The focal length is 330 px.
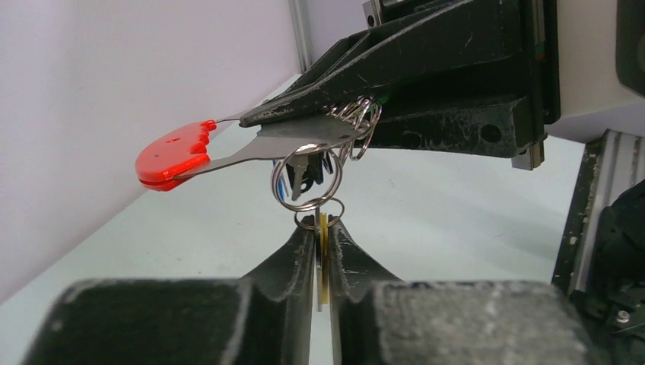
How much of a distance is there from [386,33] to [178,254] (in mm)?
522

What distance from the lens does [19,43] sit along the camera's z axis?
0.44 meters

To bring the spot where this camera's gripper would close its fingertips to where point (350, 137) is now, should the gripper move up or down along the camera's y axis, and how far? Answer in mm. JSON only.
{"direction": "up", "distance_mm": 38}

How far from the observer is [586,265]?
45.3 cm

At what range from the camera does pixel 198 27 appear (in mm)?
647

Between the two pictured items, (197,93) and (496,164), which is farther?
(197,93)

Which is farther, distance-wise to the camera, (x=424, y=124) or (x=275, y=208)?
(x=275, y=208)

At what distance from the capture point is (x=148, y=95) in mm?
610

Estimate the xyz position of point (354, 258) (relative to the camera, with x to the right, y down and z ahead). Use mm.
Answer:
(9, 22, 95)

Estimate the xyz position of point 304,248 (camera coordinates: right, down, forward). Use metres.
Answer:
(-0.006, 0.021, 0.104)

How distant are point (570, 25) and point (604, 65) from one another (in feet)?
0.06

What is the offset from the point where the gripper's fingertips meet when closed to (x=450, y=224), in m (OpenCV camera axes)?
(0.206, 0.049, 0.381)

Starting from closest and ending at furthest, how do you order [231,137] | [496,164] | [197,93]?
[496,164] → [197,93] → [231,137]

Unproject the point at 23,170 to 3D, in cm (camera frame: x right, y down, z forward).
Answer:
(-45.8, -1.9, 49.3)

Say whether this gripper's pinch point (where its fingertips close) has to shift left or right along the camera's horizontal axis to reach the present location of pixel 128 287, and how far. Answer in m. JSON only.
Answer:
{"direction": "left", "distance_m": 0.019}

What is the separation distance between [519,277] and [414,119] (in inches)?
16.85

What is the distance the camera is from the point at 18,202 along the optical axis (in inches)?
19.77

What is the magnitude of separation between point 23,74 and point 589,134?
97.4cm

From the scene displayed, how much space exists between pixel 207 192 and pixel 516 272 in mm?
547

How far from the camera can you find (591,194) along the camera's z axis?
0.54m

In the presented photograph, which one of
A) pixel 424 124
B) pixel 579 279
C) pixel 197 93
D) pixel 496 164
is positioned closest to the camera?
pixel 424 124

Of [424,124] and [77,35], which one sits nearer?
[424,124]

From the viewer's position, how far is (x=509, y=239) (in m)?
0.50

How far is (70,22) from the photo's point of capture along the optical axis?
0.48 metres

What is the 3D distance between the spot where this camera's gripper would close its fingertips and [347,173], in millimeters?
490

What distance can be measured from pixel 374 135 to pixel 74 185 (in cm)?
61.1

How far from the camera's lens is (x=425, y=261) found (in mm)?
491
